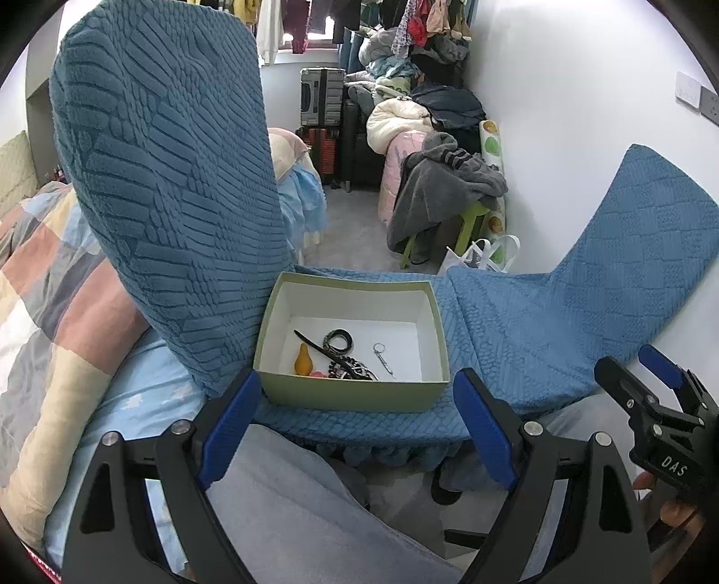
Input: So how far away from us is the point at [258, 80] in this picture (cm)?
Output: approx. 30.0 cm
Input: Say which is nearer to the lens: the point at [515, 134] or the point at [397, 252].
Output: the point at [515, 134]
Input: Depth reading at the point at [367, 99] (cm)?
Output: approx. 132.6 cm
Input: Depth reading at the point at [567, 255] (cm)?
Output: approx. 59.9 cm
